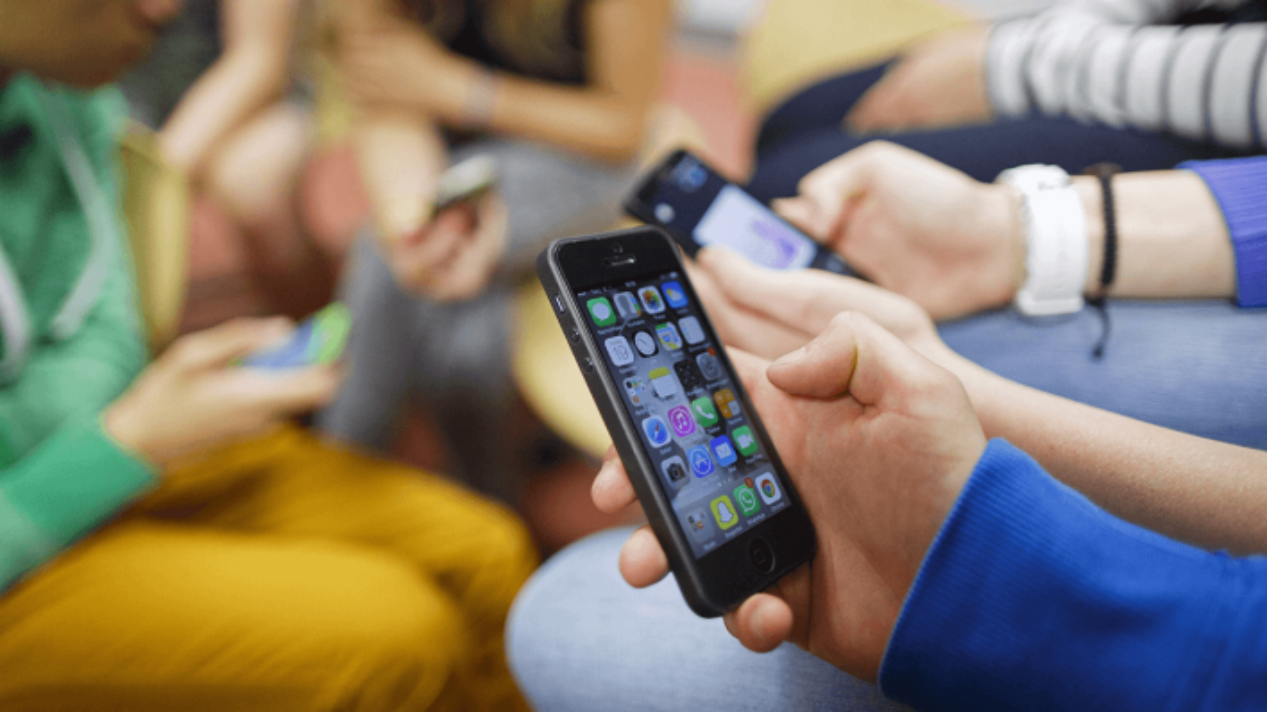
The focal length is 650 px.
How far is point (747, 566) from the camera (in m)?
0.207
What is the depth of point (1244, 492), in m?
0.184
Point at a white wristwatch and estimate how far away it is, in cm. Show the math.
Position in the image: (1051, 240)
Edge pixels: (1044, 167), (1058, 313)
Size in pixels = sqrt((1058 - 1044)^2 + (313 - 167)^2) = 147 px
Physical size ≈ 5.1 cm
Depth = focal length * physical size / size in pixels = 650 * 5.1 / 147 = 22.6 cm
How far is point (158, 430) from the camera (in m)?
0.311
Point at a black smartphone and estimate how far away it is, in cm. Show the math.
Position in the image: (677, 415)
Edge pixels: (591, 237), (763, 587)
Size in pixels = sqrt((763 - 591)^2 + (587 - 237)^2) = 390 px
Physical size ≈ 12.8 cm
Depth = focal length * physical size / size in pixels = 650 * 12.8 / 390 = 21.3 cm
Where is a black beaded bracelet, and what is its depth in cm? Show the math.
Position in the image: (1108, 247)
Edge pixels: (1103, 355), (1108, 163)
Size in pixels = sqrt((1108 - 1103)^2 + (355 - 163)^2) = 192 px
Physical size ≈ 6.7 cm
Depth = focal length * physical size / size in pixels = 650 * 6.7 / 192 = 22.7 cm
